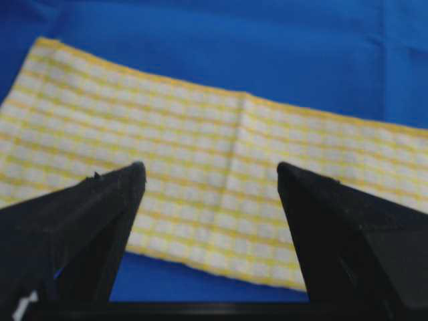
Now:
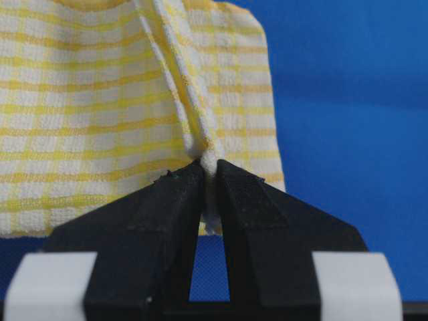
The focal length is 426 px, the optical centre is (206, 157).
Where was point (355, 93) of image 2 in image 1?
out of view
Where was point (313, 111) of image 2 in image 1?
out of view
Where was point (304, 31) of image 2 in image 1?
out of view
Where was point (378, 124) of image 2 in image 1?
out of view
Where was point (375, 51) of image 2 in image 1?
out of view
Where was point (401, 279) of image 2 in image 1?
out of view
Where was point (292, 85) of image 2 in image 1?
out of view
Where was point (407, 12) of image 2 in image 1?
out of view
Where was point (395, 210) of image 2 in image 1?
out of view
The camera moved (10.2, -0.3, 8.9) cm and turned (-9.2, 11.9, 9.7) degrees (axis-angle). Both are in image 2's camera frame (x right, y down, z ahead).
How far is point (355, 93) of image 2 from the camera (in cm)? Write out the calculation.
In image 1: out of view, so can't triangulate
Estimated depth ≈ 25.7 cm
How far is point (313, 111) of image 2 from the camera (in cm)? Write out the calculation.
In image 1: out of view, so can't triangulate
Estimated depth ≈ 24.7 cm
